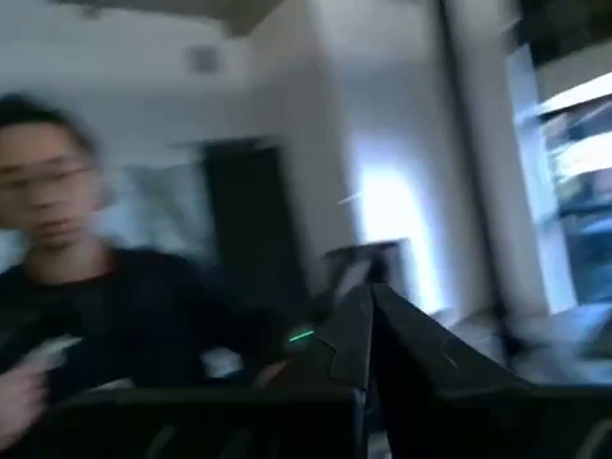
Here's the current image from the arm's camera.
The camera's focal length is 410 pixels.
The camera sees the surface at (154, 54) at a depth of 2.77 meters.
The distance between the lens and the surface at (121, 216) is 2.51 meters.
Relative to the camera, the surface at (244, 182) sits at a depth of 2.82 meters.
In camera coordinates, the surface at (597, 194) has a depth of 3.09 meters.
The picture puts the surface at (225, 176) at a depth of 2.77 meters.
The camera's distance to the surface at (194, 149) comes out to 2.79 meters.
The distance of the surface at (225, 176) from the surface at (121, 216) is about 0.67 meters.
